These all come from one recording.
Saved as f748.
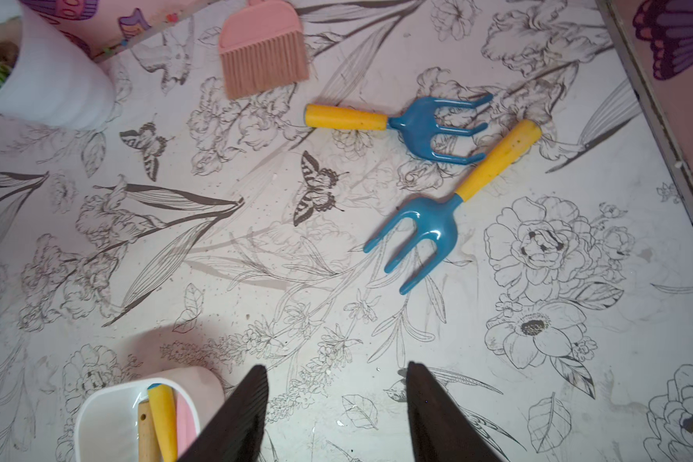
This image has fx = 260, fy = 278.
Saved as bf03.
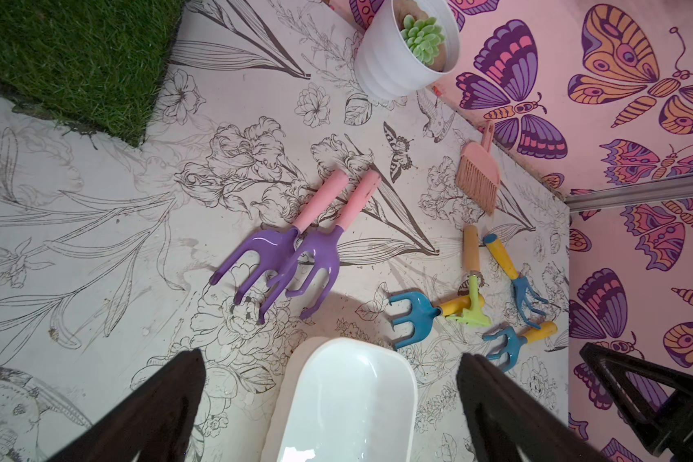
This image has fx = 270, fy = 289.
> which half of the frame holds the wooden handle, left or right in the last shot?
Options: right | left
right
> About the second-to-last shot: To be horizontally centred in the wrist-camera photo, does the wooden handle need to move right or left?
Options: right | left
left
